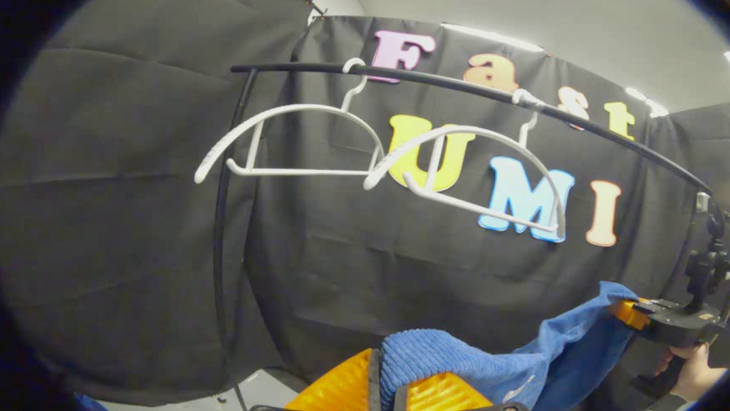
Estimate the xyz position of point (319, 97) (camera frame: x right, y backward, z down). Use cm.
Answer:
(-19.7, -102.2, -51.0)

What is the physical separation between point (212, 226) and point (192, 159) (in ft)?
0.89

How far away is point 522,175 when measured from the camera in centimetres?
89.7

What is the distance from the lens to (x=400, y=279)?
0.91 m

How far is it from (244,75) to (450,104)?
829 millimetres

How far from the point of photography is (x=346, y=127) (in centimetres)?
102.1

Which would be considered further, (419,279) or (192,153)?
(419,279)

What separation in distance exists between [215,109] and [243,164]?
0.858 ft

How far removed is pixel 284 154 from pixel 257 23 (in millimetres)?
668

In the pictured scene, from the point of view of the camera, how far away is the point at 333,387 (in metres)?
0.09

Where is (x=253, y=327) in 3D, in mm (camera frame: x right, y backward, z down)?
(-481, -955, 575)

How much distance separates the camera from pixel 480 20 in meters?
2.07

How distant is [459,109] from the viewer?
977 millimetres

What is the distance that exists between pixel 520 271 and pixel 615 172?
70.0 centimetres

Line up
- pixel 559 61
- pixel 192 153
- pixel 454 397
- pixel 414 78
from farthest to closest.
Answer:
1. pixel 559 61
2. pixel 192 153
3. pixel 414 78
4. pixel 454 397

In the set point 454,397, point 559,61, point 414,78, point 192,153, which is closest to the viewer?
point 454,397

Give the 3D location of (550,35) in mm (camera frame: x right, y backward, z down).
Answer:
(1950, -1809, -2147)

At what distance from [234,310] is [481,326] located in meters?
0.96

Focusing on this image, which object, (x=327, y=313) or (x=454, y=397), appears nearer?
(x=454, y=397)

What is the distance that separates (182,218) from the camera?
723 millimetres

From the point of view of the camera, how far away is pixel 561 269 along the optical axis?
823 millimetres

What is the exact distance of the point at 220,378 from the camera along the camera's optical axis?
2.565 feet
